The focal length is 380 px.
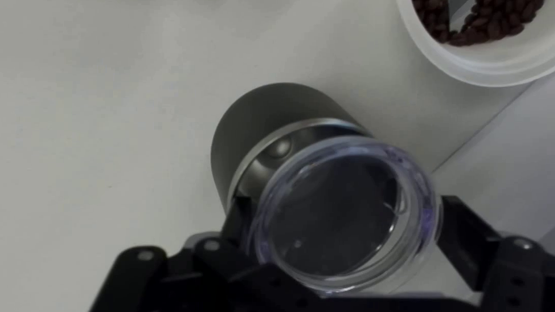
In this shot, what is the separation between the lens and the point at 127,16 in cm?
22.5

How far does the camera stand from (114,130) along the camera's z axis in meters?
0.245

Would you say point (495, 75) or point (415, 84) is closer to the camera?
point (495, 75)

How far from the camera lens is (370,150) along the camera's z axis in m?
0.154

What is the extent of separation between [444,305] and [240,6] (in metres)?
0.203

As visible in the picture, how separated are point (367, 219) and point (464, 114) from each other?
0.168 meters

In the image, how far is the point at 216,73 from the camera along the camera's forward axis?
246mm

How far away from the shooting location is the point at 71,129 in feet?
0.786

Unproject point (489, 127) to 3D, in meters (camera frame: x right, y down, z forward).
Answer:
(0.164, -0.022, 0.295)

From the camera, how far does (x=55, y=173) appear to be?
0.247 m

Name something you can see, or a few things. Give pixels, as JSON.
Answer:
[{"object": "clear round lid", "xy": [340, 218]}]

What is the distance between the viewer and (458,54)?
0.239 m

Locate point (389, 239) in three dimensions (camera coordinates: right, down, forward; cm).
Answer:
(5.2, 3.9, 17.3)

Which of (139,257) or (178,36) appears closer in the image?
(139,257)

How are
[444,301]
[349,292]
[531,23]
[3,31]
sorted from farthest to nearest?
[531,23], [3,31], [349,292], [444,301]

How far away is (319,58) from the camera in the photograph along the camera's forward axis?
25.5 cm

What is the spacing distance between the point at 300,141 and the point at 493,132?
0.698 ft

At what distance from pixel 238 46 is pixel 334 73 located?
6.8cm
